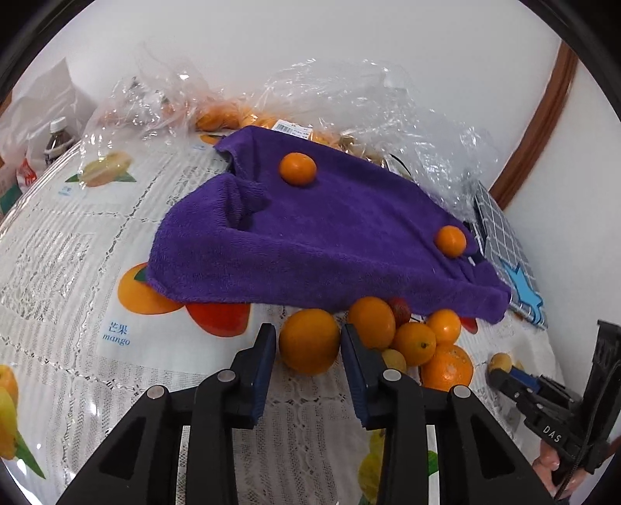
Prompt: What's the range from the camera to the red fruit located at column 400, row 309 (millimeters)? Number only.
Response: 159

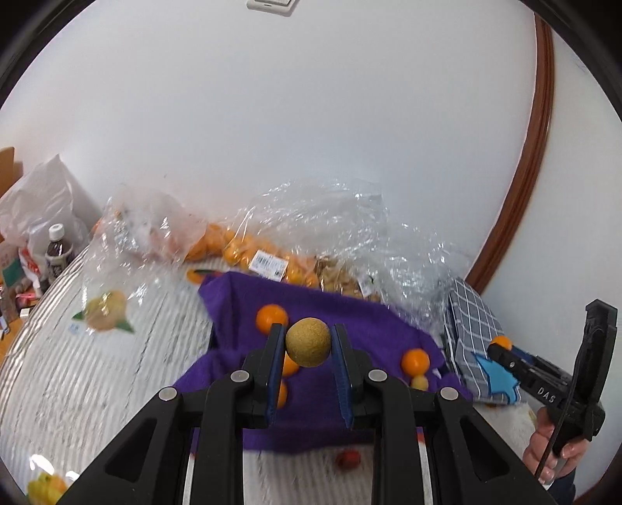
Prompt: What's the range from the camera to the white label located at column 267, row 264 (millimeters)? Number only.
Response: 387

